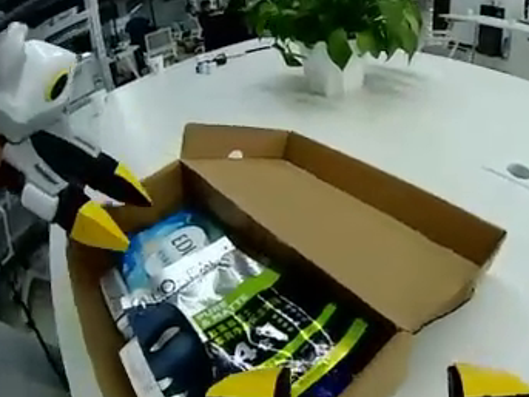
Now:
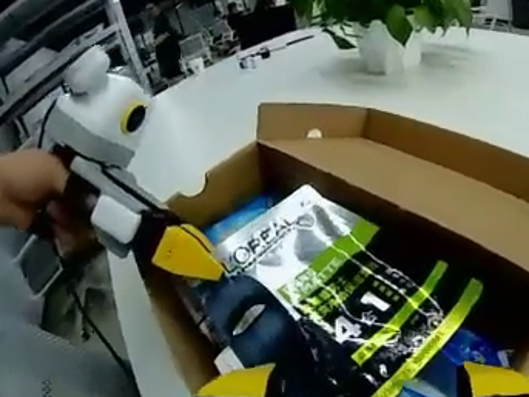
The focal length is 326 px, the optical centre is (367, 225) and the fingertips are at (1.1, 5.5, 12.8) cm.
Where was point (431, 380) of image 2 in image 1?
out of view
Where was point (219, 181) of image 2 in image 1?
[146, 193]
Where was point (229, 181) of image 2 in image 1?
[155, 194]
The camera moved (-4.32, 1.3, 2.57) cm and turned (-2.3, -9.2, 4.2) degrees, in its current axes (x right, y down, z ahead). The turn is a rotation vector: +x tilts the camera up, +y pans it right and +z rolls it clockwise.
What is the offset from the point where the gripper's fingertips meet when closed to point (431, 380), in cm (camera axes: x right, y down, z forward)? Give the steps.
In image 1: out of view, so can't triangulate
Depth by eye ≈ 14.4 cm
Right of the camera ≈ 3.1 cm
Down from the camera ≈ 7.6 cm
From the fingertips = (right, down, depth) - fingertips = (3.1, 7.6, 14.4) - (1.1, 5.5, 12.8) = (2.0, 2.1, 1.6) cm
Between the fingers? no
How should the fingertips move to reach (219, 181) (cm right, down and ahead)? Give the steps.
In image 1: (146, 193)
Lens distortion: too large to triangulate
Depth by eye ≈ 28.3 cm
Right of the camera ≈ -13.9 cm
Down from the camera ≈ -4.2 cm
From the fingertips = (right, down, depth) - fingertips = (-13.9, -4.2, 28.3) - (1.1, 5.5, 12.8) = (-15.0, -9.7, 15.5) cm
Between the fingers? no
